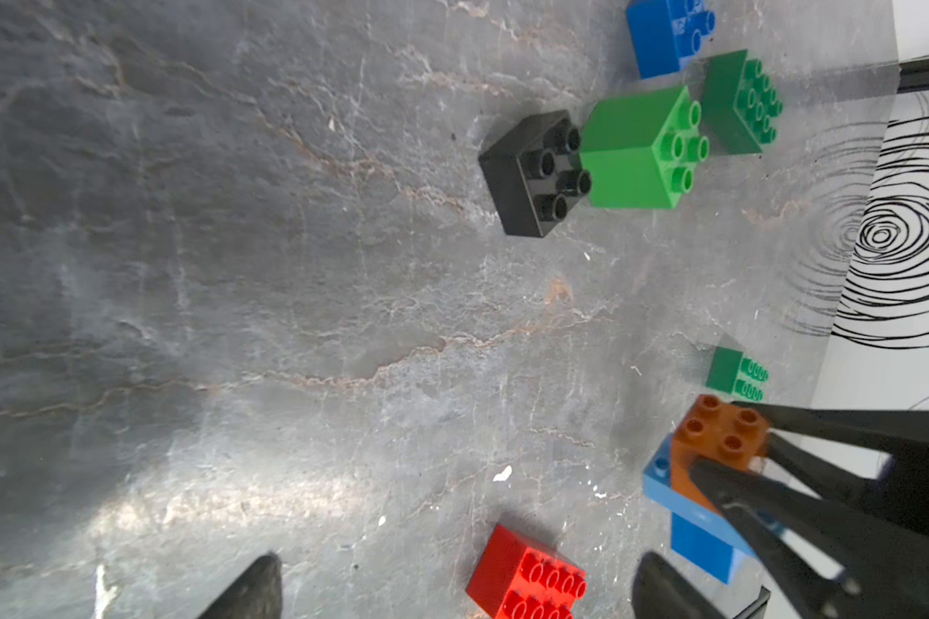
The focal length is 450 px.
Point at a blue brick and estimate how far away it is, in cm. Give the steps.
Position in the image: (671, 21)
Endpoints: (629, 28), (708, 10)
Size in pixels = sqrt((708 - 629)**2 + (28 - 10)**2) = 81 px
Physical size ~ 3.7 cm
Depth = focal length * physical size / size in pixels = 450 * 3.7 / 81 = 20.6 cm
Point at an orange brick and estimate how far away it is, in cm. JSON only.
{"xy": [720, 432], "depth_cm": 20.7}
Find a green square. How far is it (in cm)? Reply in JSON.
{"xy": [644, 147], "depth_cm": 16.9}
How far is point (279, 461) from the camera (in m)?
0.135
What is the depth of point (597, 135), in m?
0.190
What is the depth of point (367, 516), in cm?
16.0
